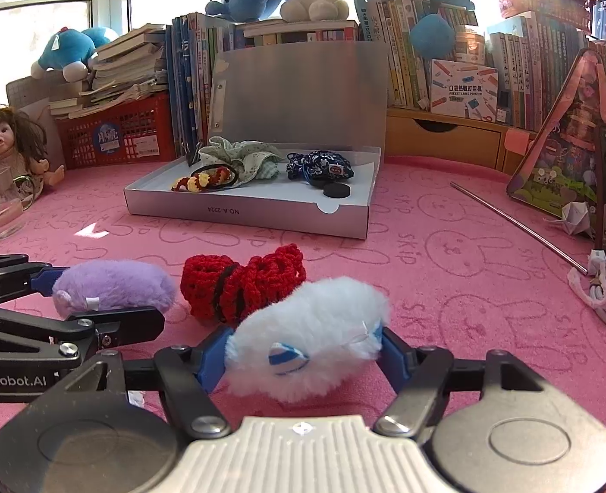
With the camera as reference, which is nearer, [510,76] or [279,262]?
[279,262]

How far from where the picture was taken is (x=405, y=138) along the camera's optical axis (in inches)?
19.47

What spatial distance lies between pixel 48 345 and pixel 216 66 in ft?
1.870

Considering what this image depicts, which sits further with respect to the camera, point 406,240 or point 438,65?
point 438,65

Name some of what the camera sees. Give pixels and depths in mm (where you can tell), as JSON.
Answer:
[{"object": "red crocheted scrunchie", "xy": [238, 282], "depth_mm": 188}, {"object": "open grey box", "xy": [242, 215], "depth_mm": 320}, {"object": "doll", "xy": [1, 148]}, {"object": "thin metal rod", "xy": [518, 225], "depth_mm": 317}, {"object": "white fluffy plush", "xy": [307, 321], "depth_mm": 113}, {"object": "clear glass", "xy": [3, 204]}]

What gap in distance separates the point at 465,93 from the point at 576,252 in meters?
0.311

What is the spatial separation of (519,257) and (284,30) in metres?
0.506

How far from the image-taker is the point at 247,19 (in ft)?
1.662

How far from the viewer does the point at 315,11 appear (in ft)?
1.499

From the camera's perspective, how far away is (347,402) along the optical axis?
158 millimetres

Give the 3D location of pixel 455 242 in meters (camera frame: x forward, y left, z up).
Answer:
(0.292, -0.151, 0.004)

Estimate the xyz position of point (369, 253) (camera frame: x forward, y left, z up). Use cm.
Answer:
(28.2, -5.9, -0.6)

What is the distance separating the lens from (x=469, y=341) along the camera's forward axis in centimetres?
18.7

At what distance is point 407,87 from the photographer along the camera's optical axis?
511mm

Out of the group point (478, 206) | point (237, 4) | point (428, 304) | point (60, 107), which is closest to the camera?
point (428, 304)

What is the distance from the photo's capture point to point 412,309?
21.8 centimetres

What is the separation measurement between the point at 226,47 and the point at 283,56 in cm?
12.1

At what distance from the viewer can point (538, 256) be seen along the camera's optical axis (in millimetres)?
266
